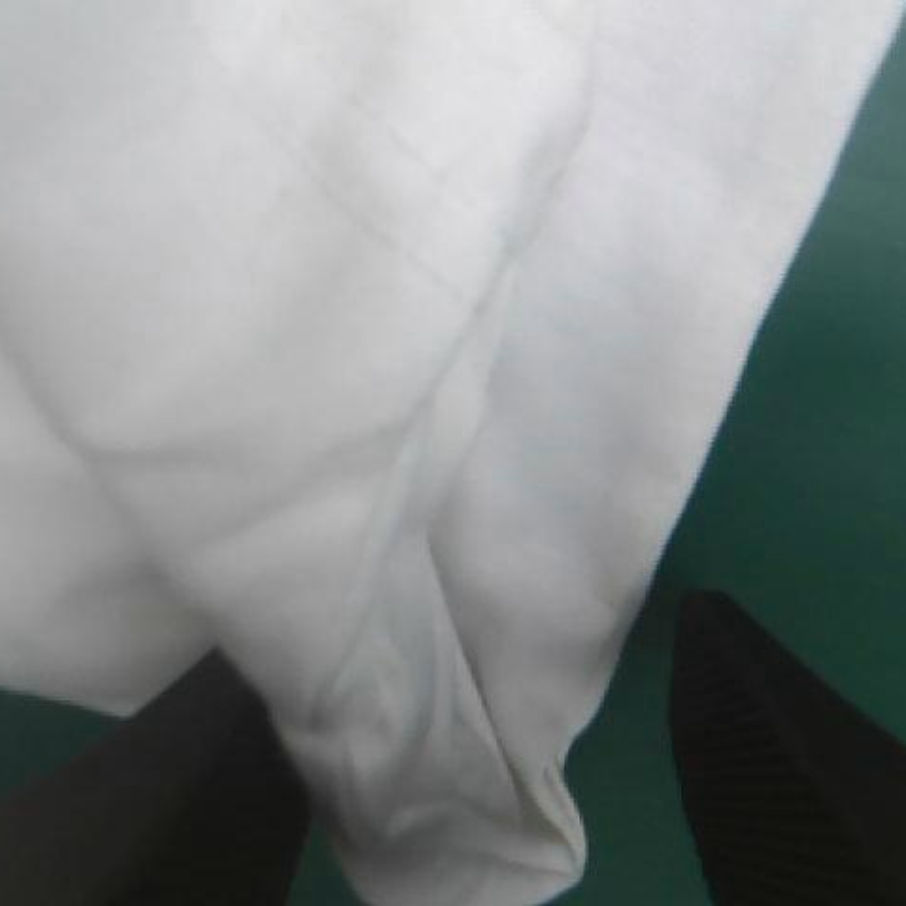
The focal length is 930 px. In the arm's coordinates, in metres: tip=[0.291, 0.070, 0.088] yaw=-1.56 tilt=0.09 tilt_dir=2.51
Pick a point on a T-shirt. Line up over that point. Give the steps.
T-shirt: pixel (457, 795)
Going straight down, the gripper lands at: (502, 640)
Error right in the image ~ -0.004 m
Error up in the image ~ -0.019 m
Image right, in the arm's axes = (cos(yaw), sin(yaw)) = (cos(-1.56), sin(-1.56)) = (0.011, -1.000)
Image up, in the arm's axes = (-sin(yaw), cos(yaw)) = (1.000, 0.011)
Move = error right * image right + error up * image up = -0.004 * (0.011, -1.000) + (-0.019) * (1.000, 0.011) = (-0.019, 0.004) m
New position = tip + move = (0.291, 0.070) + (-0.019, 0.004) = (0.272, 0.074) m
Length of the move = sqrt((-0.019)**2 + 0.004**2) = 0.019 m
Lined up before the move (within 0.02 m)? 0.019 < 0.02, so yes
